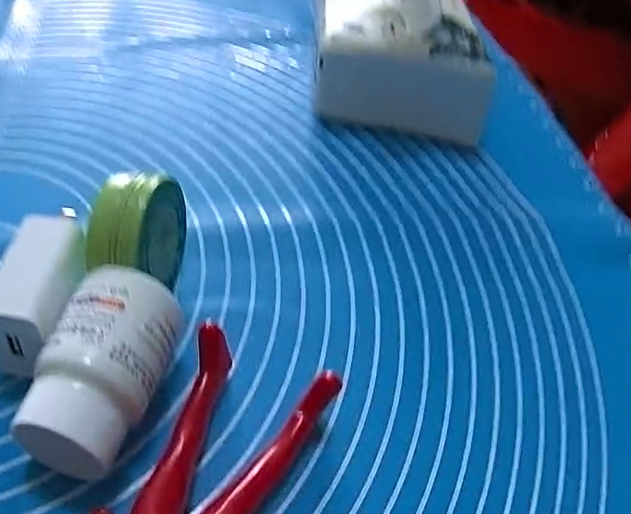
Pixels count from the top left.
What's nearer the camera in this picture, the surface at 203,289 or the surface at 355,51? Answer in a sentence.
Between the surface at 355,51 and the surface at 203,289, the nearer to the camera turns out to be the surface at 203,289.
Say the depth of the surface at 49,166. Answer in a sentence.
The distance from the camera to the surface at 49,166 is 28.5 cm.
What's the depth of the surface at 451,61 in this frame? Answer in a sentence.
From the viewpoint of this photo, the surface at 451,61 is 31.1 cm away.
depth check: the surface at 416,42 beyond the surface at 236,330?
Yes
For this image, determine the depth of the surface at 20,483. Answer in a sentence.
The estimated depth of the surface at 20,483 from the camera is 17.6 cm.
